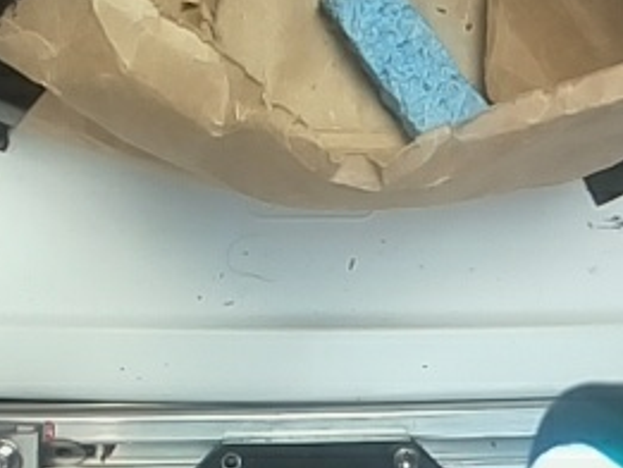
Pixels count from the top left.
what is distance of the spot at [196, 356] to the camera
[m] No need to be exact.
0.28 m
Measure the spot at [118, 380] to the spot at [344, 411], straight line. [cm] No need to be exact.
8 cm
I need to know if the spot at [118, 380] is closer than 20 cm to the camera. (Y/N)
N
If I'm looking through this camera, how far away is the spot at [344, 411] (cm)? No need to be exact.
29 cm
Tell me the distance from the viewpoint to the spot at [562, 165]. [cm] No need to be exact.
19 cm
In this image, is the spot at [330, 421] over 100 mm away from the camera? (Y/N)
Y
